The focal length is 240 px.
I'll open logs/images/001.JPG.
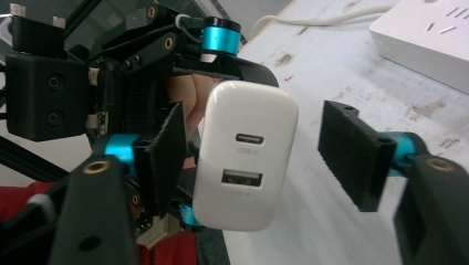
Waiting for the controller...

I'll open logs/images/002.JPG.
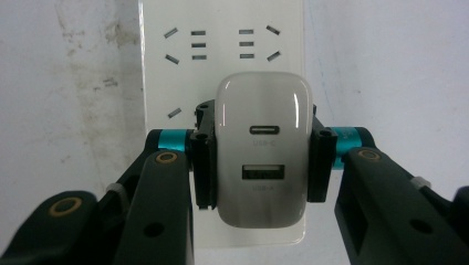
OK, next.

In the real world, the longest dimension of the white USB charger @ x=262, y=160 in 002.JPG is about 60 mm.
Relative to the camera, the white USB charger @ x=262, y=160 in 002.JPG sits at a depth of 90 mm.
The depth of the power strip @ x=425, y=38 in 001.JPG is 160 mm.
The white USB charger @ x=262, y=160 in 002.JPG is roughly 34 mm across.
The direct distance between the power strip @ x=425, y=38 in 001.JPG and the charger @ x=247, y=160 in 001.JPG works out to 169 mm.
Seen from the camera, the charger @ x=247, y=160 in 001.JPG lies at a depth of 72 mm.
